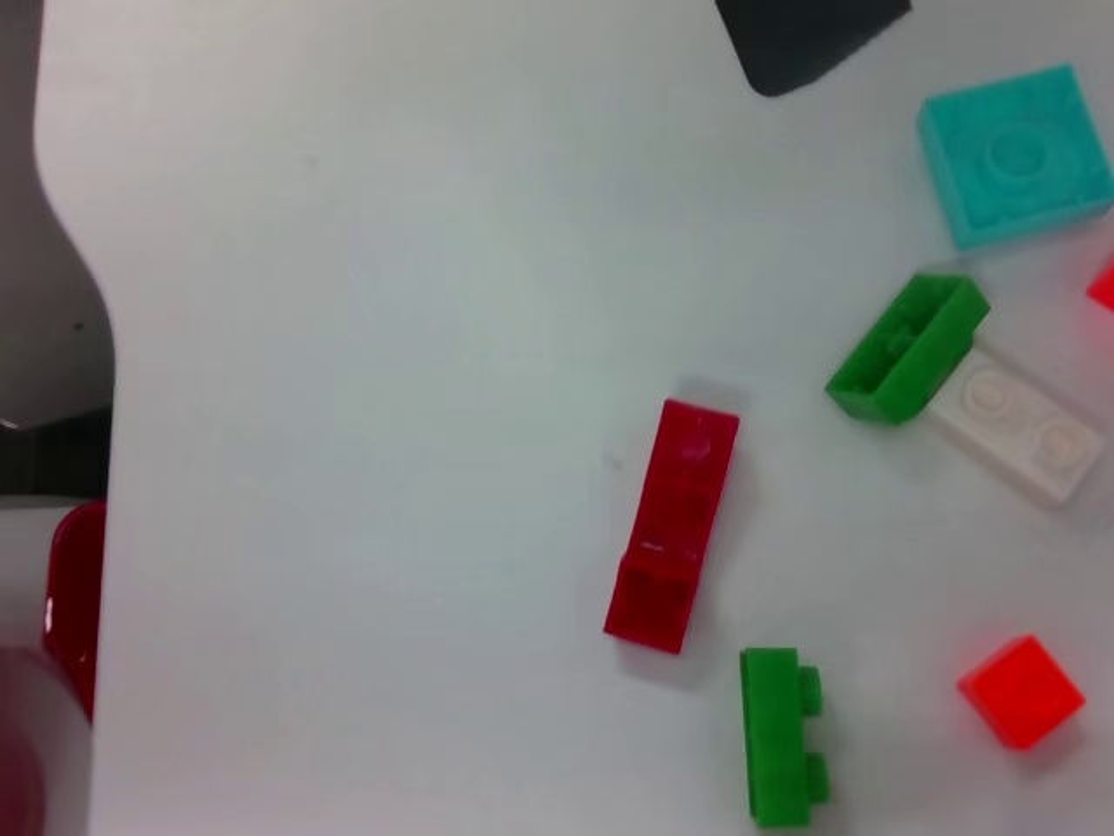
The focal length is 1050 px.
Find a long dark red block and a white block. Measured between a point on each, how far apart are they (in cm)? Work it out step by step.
Long dark red block: pixel (672, 525), depth ≈ 21.1 cm
White block: pixel (1015, 424), depth ≈ 20.9 cm
Difference in the image plane ≈ 7.0 cm
Depth difference = 21.1 − 20.9 = 0.2 cm
Straight-line distance = √(difference in the image plane² + depth difference²) = √(7.0² + 0.2²) = 7.0 cm
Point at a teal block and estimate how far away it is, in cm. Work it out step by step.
Position in the image: (1015, 150)
Edges: (994, 82), (1036, 231)
Size in pixels = √((1036 − 994)² + (231 − 82)²) = 155 px
Actual size ≈ 3.3 cm
Depth = focal length × actual size ÷ size in pixels = 1050 × 3.3 ÷ 155 = 22.4 cm
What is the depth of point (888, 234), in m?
0.230
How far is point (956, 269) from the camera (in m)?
0.227
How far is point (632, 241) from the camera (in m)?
0.234
